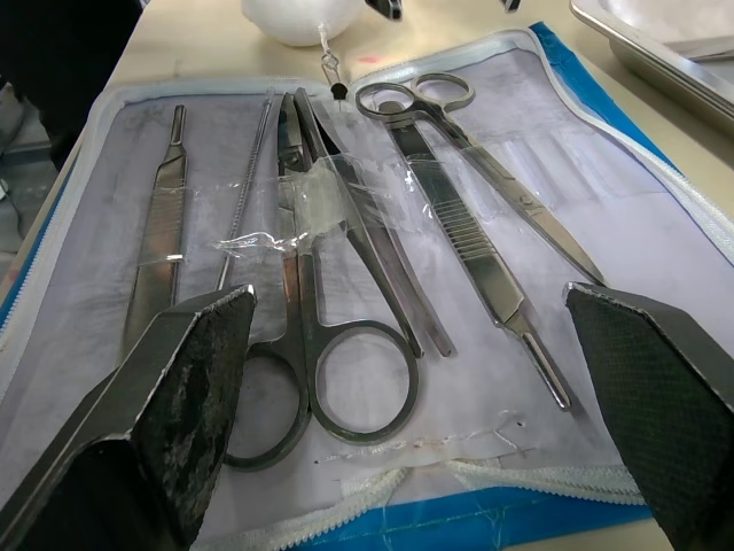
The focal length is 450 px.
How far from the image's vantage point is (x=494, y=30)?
20.3cm

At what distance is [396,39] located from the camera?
0.201 metres

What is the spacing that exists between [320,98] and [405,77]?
0.034 m

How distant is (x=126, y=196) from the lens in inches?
5.14

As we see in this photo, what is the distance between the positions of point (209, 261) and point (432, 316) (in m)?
0.058

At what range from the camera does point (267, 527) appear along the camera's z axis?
0.239 feet

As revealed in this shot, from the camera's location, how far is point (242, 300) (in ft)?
0.316

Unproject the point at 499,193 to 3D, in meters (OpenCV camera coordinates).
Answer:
(0.037, -0.022, 0.125)

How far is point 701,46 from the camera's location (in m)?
0.177

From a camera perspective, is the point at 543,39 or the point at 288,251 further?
the point at 543,39

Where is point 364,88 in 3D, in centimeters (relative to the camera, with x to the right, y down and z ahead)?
(-0.1, -6.8, 16.8)

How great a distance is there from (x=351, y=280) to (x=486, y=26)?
6.24 inches

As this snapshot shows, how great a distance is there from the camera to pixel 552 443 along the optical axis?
0.078m

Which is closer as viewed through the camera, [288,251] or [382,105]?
[288,251]

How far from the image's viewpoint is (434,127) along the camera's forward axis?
0.150m

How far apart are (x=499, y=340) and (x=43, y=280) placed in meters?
0.109

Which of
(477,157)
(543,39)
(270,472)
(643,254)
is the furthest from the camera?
(543,39)

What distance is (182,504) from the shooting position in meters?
0.063

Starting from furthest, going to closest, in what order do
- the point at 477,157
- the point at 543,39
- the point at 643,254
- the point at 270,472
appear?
the point at 543,39 → the point at 477,157 → the point at 643,254 → the point at 270,472

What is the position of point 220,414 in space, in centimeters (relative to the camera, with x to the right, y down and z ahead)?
(-2.6, 2.6, 8.0)

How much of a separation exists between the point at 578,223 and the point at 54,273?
0.134m

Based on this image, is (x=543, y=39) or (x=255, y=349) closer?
(x=255, y=349)

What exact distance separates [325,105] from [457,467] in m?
0.132
